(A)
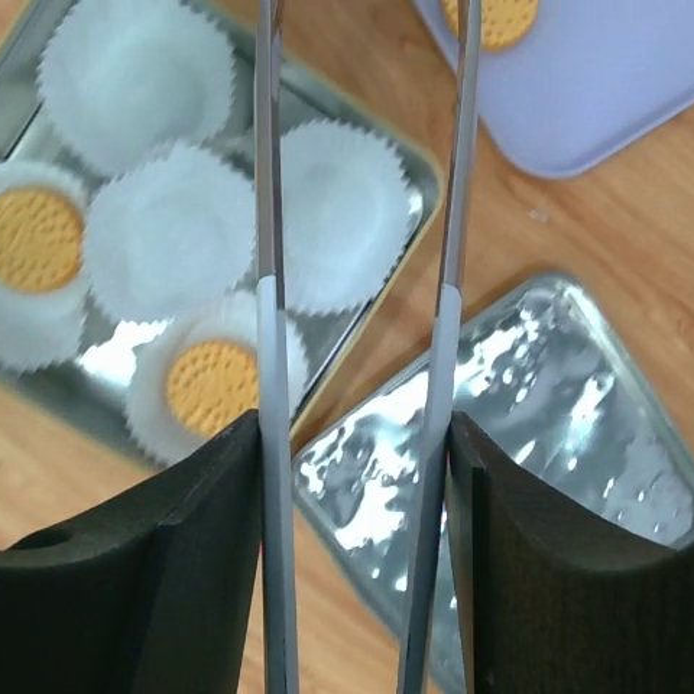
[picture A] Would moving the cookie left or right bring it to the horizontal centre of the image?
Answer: right
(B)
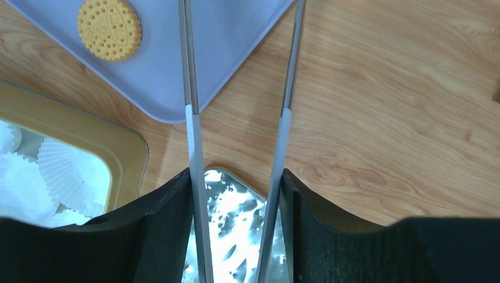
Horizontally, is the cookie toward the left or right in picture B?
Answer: left
